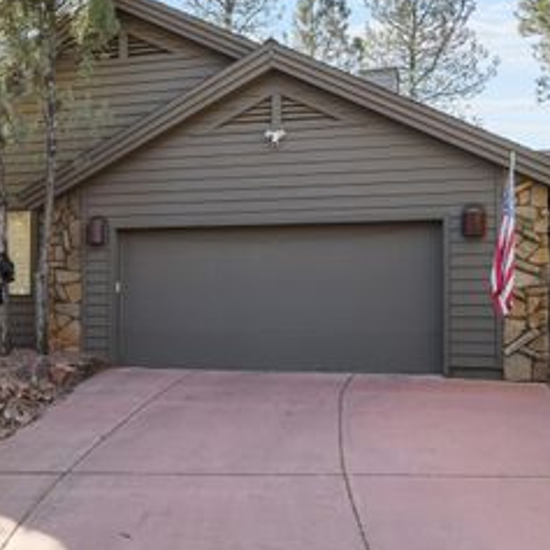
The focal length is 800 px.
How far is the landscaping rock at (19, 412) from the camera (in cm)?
753.3
